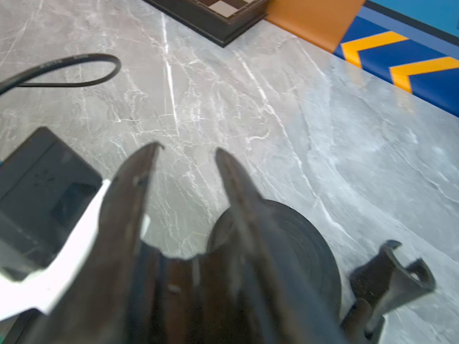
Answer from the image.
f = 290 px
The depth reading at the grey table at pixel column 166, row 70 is 37.8 centimeters.
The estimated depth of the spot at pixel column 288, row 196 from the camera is 32.5 centimeters.
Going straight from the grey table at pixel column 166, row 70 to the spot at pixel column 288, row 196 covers 21.8 centimeters.
